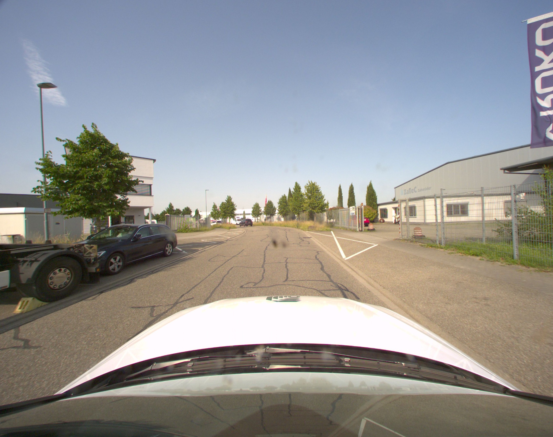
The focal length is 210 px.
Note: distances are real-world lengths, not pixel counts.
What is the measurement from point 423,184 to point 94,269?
48445 millimetres

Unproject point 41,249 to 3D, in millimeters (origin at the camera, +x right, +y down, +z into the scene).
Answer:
(-5150, 696, 4466)

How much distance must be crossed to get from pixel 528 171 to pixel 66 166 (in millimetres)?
39186

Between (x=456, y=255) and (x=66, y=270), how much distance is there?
1064 cm

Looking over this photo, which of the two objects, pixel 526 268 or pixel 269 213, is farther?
pixel 269 213

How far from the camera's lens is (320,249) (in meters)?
9.82

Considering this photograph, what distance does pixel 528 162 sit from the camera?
19340mm

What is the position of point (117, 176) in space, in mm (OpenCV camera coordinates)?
(-7088, -1759, 9028)

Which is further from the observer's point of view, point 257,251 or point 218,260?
point 257,251

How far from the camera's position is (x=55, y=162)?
318 inches

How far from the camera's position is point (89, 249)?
5.29 meters

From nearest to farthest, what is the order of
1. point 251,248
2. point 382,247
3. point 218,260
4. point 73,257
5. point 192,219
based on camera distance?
point 73,257
point 218,260
point 382,247
point 251,248
point 192,219

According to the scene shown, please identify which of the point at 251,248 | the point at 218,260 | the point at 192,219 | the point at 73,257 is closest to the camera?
the point at 73,257

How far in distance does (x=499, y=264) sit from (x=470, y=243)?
2.84 meters

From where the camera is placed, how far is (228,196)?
37.9 m

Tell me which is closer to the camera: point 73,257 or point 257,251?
point 73,257

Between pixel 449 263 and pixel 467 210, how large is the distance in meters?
22.0

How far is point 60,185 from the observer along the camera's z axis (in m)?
8.10

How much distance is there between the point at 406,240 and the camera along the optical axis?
34.1 ft

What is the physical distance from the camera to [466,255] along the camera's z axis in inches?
257

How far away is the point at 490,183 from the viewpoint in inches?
1070

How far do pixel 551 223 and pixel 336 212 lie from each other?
639 inches

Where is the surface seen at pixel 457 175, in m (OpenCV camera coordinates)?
(27.63, -6.48, 32.23)
